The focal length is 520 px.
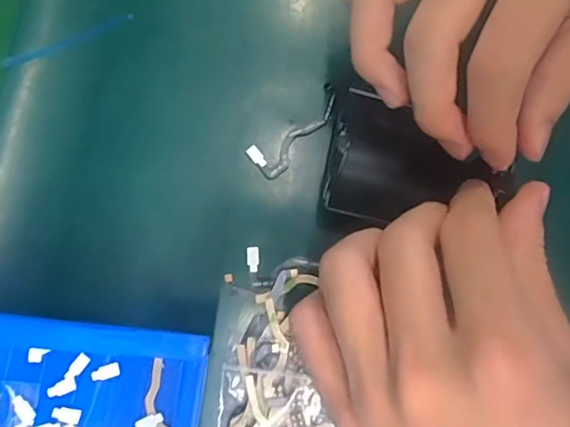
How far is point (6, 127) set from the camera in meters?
0.228

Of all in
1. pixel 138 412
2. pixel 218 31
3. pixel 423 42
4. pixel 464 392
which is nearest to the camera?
pixel 464 392

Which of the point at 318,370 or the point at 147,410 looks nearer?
the point at 318,370

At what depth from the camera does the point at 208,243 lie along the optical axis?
0.231 metres

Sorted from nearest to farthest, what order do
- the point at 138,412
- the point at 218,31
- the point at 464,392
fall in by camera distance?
the point at 464,392 < the point at 138,412 < the point at 218,31

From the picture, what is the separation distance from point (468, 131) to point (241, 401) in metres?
0.139

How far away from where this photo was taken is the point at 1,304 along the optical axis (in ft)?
0.714

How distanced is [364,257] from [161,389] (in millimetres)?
105

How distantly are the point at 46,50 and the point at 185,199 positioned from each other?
96 mm

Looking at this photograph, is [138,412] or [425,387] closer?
[425,387]

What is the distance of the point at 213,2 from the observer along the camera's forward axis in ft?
0.832

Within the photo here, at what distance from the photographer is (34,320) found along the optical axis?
0.717ft

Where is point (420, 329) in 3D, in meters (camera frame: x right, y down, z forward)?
(0.040, 0.033, 0.158)

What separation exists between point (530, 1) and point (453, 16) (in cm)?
2.4

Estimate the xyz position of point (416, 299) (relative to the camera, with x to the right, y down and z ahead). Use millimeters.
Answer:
(40, 26, 164)

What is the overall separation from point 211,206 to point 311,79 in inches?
3.07

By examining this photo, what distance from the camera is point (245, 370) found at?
0.223m

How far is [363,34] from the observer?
18.8cm

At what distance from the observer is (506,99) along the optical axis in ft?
0.576

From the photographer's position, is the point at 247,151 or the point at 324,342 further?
the point at 247,151

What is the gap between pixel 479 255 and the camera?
164 mm

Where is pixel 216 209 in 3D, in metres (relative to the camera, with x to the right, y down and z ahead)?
(-0.030, -0.003, 0.233)

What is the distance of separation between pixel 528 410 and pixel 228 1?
21.7cm
